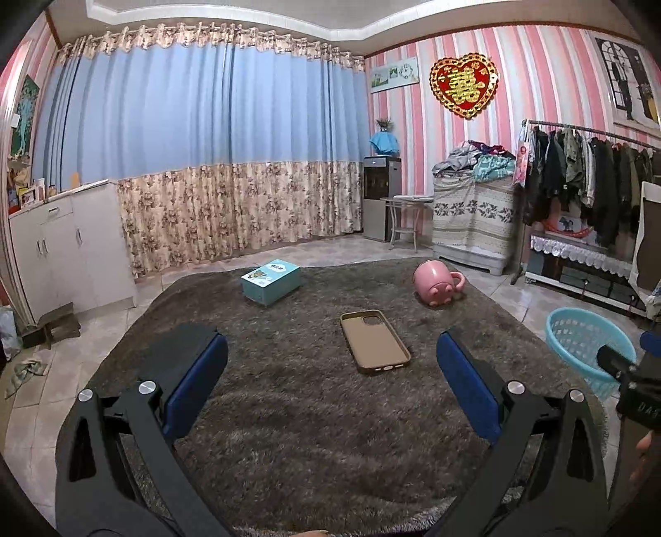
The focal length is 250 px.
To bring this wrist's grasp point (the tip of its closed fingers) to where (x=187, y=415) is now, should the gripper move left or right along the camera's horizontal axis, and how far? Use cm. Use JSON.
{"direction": "left", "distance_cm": 4.7}

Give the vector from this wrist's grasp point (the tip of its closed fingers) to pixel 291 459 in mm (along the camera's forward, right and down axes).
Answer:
(57, -37, 152)

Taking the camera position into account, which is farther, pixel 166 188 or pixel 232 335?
pixel 166 188

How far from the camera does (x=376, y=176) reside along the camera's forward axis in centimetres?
290.1

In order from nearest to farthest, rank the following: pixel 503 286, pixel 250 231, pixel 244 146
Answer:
pixel 503 286, pixel 244 146, pixel 250 231

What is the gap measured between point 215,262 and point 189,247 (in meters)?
0.32

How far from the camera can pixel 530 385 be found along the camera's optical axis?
0.23m

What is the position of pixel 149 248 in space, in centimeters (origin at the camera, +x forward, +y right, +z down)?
(192.2, -166.7, -13.7)

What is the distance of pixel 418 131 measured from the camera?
2.58 m

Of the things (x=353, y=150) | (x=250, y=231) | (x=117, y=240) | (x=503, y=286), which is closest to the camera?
(x=117, y=240)

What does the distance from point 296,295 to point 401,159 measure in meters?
2.86

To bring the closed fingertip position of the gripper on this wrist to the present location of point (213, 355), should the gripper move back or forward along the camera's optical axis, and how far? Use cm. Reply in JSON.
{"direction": "back", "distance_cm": 4.3}

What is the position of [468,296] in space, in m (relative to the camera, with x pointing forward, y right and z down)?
(0.470, 0.284, 0.070)

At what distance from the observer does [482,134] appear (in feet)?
6.57

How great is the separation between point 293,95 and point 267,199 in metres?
1.23

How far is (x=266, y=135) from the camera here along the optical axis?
7.710 ft

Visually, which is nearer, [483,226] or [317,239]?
[483,226]

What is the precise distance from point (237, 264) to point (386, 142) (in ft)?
7.12

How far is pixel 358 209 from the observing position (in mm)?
3245

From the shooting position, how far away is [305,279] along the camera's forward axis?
58.0cm

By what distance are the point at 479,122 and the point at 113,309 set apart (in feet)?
11.93

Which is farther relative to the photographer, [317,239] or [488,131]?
[317,239]

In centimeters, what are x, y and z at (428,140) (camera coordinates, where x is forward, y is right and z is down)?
(252.1, 111.6, -139.1)

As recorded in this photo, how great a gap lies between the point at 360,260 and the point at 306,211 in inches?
37.38

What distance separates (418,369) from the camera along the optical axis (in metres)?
0.30

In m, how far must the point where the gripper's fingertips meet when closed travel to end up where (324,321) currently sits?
0.31

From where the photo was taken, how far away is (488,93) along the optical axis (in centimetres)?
178.0
